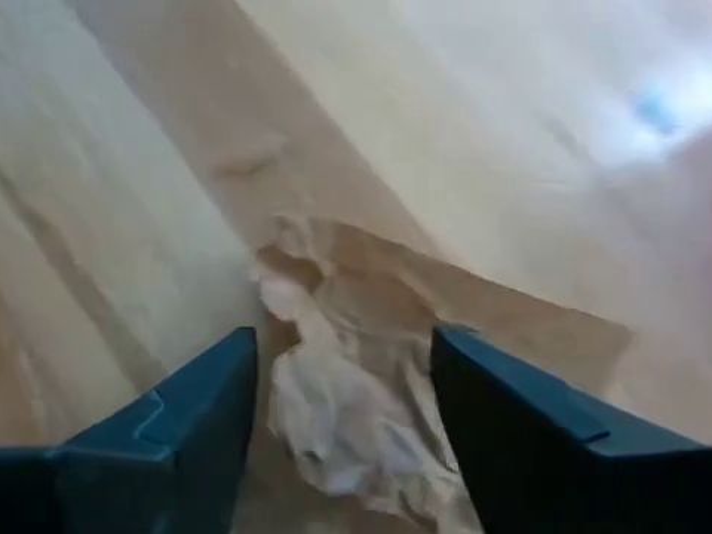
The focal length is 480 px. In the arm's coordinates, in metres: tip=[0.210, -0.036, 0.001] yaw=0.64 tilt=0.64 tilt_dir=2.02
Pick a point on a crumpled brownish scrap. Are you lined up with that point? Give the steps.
Crumpled brownish scrap: pixel (341, 401)
Spot straight below the gripper: (335, 355)
Error right in the picture ≈ 0.001 m
Error up in the picture ≈ -0.012 m
Picture right, in the arm's axes = (cos(yaw), sin(yaw)) = (cos(0.64), sin(0.64)) = (0.802, 0.597)
Picture up, in the arm's axes = (-sin(yaw), cos(yaw)) = (-0.597, 0.802)
Move = error right × picture right + error up × picture up = 0.001 × (0.802, 0.597) + (-0.012) × (-0.597, 0.802) = (0.008, -0.009) m
Goal = tip + move = (0.210, -0.036) + (0.008, -0.009) = (0.218, -0.045) m
Distance to move = √(0.008² + (-0.009)²) = 0.012 m
Lined up (within 0.02 m)? 0.012 < 0.02, so yes
